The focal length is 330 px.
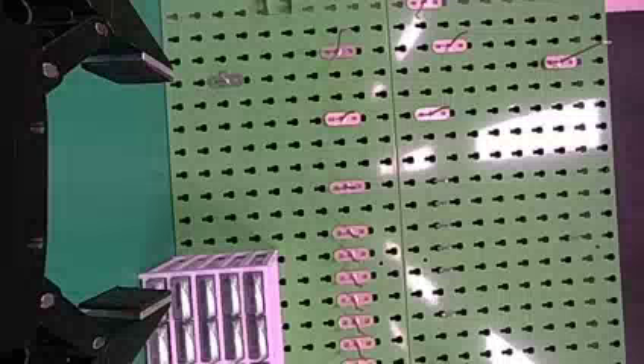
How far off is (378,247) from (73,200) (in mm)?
552

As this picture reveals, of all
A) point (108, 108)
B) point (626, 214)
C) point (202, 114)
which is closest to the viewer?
point (108, 108)

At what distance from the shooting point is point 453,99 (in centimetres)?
72.5

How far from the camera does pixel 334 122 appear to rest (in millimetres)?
714

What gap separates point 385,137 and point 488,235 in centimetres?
31.9

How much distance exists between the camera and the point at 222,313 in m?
0.558

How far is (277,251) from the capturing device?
2.317ft

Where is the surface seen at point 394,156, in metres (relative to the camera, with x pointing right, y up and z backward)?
(0.161, 0.060, -0.721)

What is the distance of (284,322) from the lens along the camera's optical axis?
71.4 centimetres

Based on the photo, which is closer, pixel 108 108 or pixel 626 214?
pixel 108 108

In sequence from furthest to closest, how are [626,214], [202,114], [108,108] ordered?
[626,214], [202,114], [108,108]

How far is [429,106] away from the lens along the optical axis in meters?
0.724

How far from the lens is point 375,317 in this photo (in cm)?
73.8

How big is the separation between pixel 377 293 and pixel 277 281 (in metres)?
0.222

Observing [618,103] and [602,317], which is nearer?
[602,317]

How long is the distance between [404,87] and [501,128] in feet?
0.778

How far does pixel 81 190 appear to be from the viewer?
426 millimetres

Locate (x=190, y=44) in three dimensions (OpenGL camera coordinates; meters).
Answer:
(-0.283, 0.303, -0.708)

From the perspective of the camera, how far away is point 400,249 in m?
0.722

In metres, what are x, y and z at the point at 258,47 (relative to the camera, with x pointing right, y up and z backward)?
(-0.135, 0.298, -0.712)

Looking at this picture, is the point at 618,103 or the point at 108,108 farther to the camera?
the point at 618,103

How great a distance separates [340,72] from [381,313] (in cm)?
53.9

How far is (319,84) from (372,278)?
448 millimetres
